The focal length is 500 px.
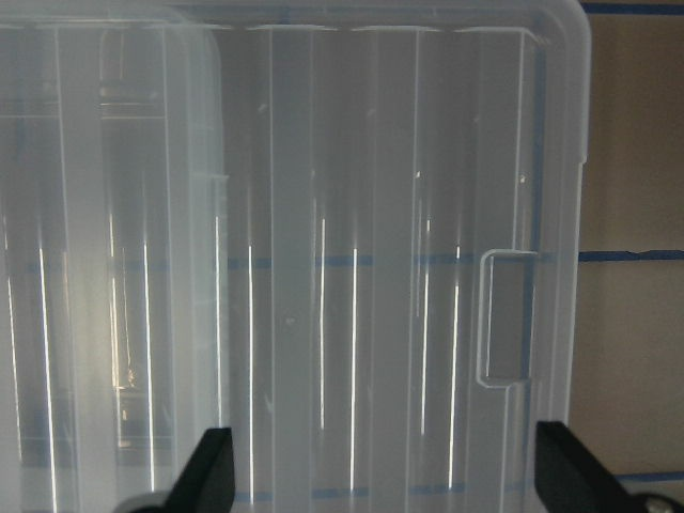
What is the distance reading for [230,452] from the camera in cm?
14.2

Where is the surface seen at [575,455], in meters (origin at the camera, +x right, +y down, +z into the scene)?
(0.058, 0.050, 0.124)

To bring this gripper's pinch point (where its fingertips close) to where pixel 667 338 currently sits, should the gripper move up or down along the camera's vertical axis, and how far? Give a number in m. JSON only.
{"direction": "down", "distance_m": 0.027}

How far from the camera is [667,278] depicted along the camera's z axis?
0.506 m

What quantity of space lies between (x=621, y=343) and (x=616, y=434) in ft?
0.323

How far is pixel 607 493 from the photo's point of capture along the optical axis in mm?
110

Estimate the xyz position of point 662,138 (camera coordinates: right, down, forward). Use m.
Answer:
(0.315, -0.117, 0.490)

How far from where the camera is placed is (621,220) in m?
0.497

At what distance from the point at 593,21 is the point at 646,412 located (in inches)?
15.73

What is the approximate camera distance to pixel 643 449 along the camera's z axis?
1.726ft

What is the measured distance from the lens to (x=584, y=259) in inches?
19.65

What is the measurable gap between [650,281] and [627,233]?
2.21 inches

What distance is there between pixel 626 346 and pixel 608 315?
0.130 feet

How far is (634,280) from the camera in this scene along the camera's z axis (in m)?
0.505

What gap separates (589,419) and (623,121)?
30.6cm

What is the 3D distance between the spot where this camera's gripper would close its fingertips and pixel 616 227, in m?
0.435

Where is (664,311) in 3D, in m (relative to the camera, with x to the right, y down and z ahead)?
(0.330, 0.057, 0.510)

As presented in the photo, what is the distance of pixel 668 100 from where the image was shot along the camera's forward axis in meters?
0.486

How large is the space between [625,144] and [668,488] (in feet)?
1.224

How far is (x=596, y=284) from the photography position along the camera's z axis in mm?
503
